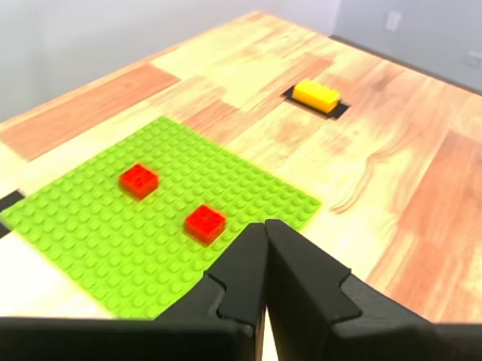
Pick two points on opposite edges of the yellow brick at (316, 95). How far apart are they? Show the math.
Actual size ~ 6.8 cm
Endpoints: (296, 86), (336, 104)
Size in the image = sqrt((336 - 296)**2 + (104 - 86)**2) = 44 px
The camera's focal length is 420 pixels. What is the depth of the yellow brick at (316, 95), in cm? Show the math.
Depth = focal length * actual size / size in the image = 420 * 6.8 / 44 = 64.9 cm
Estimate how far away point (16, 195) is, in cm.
45.7
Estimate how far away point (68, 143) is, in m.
0.533
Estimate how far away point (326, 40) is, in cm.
87.1
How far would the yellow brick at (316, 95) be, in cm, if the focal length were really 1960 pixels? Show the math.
Depth = focal length * actual size / size in the image = 1960 * 6.8 / 44 = 302.9 cm
